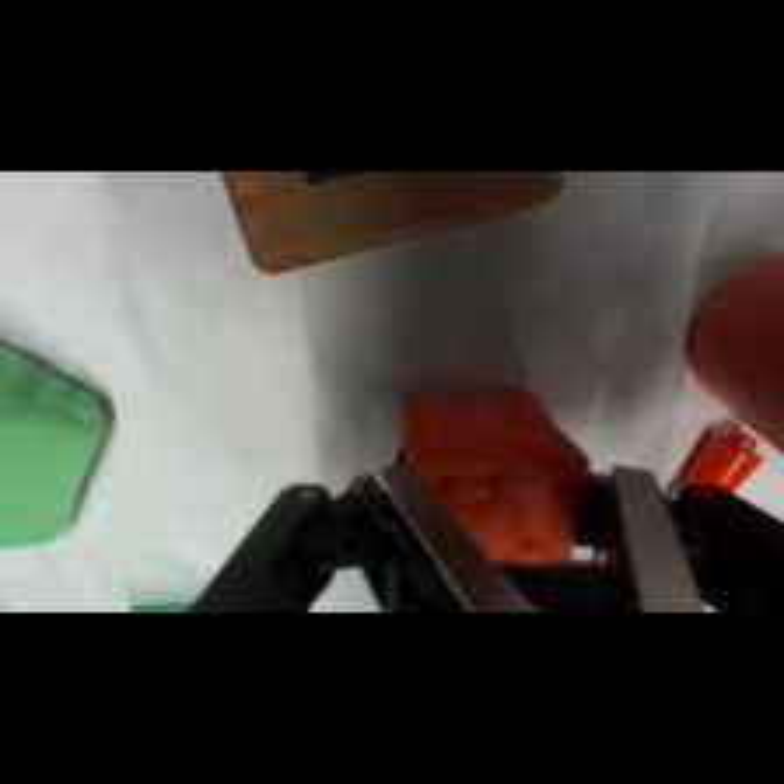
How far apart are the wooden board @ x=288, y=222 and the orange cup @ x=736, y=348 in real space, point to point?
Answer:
14.5cm
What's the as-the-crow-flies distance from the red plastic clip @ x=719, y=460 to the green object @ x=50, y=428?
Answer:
25.7cm
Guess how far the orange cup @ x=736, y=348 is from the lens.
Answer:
13.7cm
